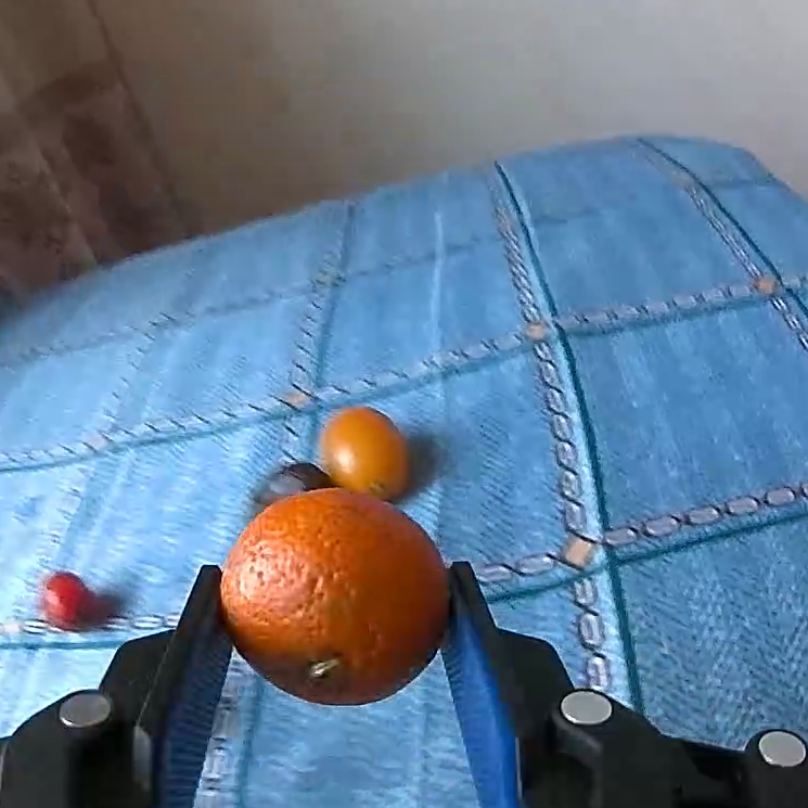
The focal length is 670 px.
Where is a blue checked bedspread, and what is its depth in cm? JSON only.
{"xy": [706, 462], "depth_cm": 22.4}
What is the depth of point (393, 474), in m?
0.262
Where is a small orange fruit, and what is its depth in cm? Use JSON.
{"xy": [332, 585], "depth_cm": 9.8}
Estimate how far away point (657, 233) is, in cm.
34.7
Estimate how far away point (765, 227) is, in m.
0.319
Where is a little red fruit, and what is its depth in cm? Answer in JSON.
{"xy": [67, 599], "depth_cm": 26.0}
